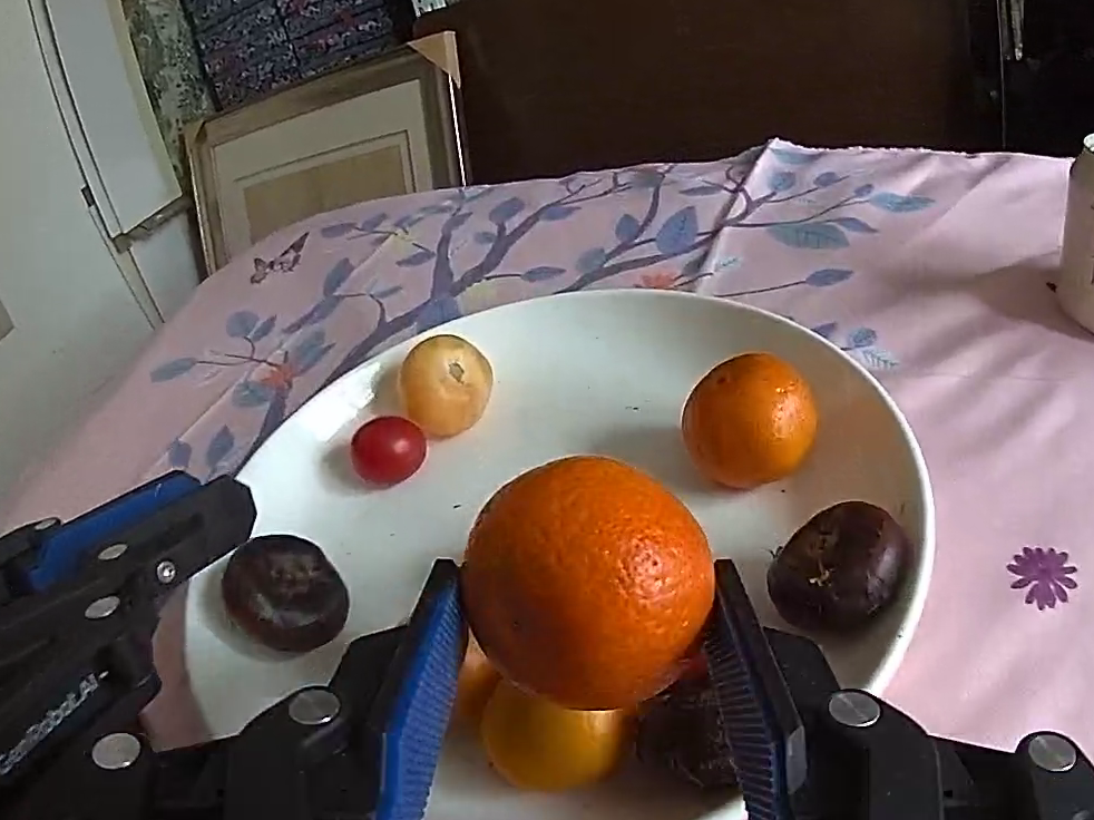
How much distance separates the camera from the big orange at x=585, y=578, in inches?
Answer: 3.8
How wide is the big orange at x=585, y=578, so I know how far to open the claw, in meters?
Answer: 0.040
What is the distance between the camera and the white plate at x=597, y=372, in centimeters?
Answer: 30.6
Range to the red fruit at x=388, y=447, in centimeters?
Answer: 26.9
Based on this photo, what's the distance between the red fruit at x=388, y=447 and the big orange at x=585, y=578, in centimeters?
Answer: 18.9
